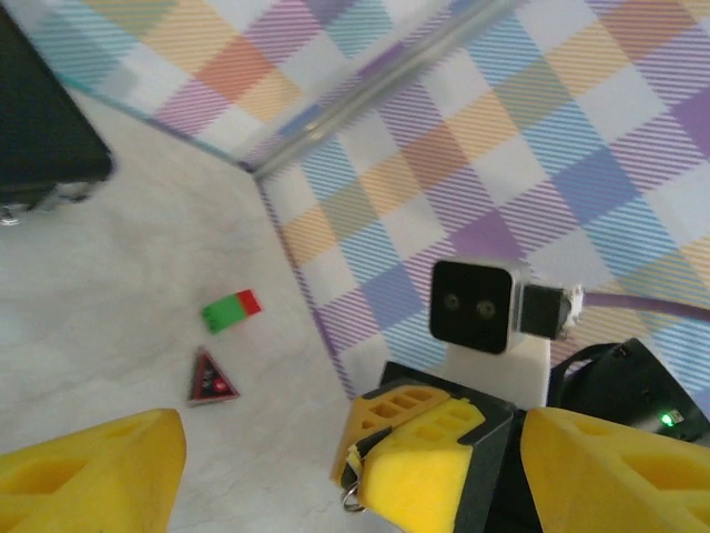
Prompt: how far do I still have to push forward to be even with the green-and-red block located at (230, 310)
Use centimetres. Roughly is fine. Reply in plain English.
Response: It's 35cm.

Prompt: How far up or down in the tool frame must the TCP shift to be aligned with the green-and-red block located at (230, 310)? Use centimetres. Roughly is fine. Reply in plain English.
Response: The gripper should go 19cm down.

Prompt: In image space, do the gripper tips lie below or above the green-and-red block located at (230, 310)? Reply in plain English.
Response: The gripper tips appear below the green-and-red block located at (230, 310) in the frame.

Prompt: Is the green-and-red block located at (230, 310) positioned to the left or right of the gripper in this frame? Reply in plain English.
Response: Confirmed: left.

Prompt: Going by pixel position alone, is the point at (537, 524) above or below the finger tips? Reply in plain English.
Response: The point at (537, 524) appears below the finger tips in the image.

